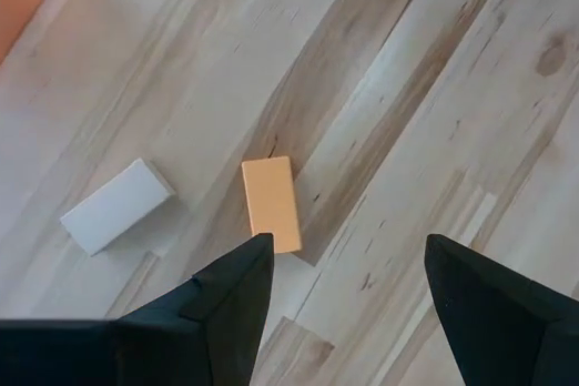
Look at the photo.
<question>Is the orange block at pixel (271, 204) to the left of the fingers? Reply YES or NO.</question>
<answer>YES</answer>
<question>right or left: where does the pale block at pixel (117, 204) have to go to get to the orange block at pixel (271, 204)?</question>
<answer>right</answer>
